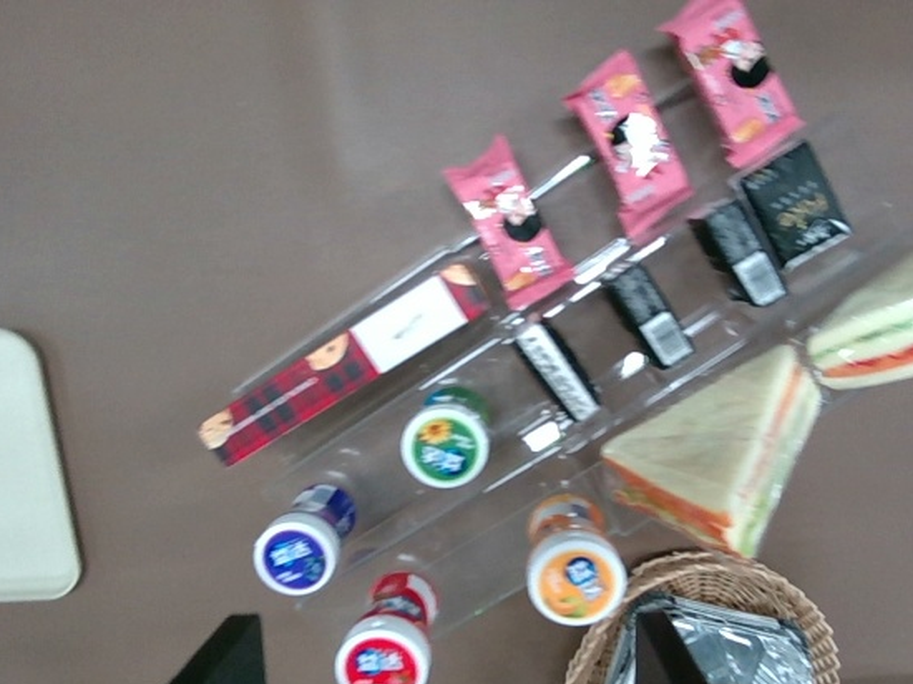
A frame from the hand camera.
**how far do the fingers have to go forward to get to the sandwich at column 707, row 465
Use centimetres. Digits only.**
20.2

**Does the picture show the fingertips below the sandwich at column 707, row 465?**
yes

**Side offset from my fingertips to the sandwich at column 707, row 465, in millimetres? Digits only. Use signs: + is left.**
-127

